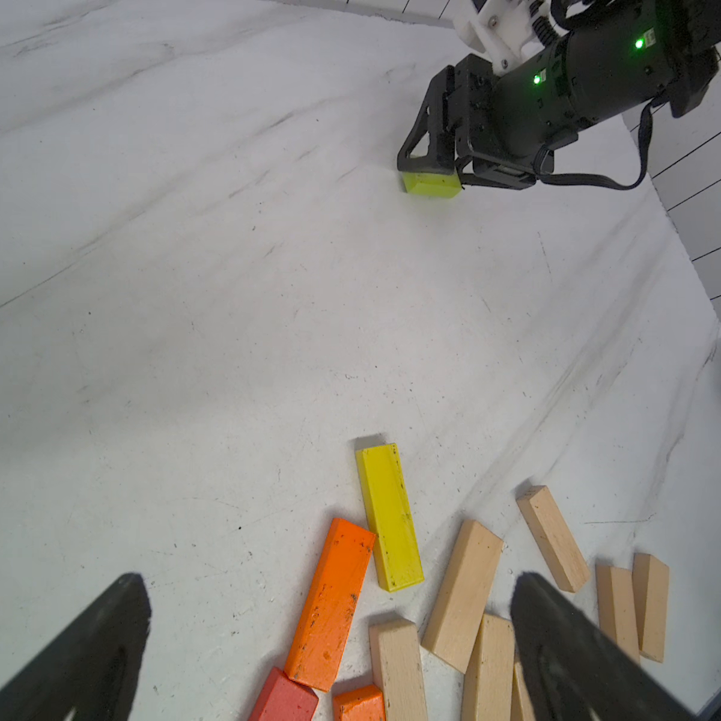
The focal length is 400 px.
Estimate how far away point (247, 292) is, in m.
0.30
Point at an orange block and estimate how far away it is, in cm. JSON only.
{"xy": [339, 577], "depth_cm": 25.8}
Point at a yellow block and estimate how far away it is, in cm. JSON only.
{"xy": [379, 464], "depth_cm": 28.9}
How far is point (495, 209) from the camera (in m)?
0.43
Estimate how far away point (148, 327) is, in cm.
27.0
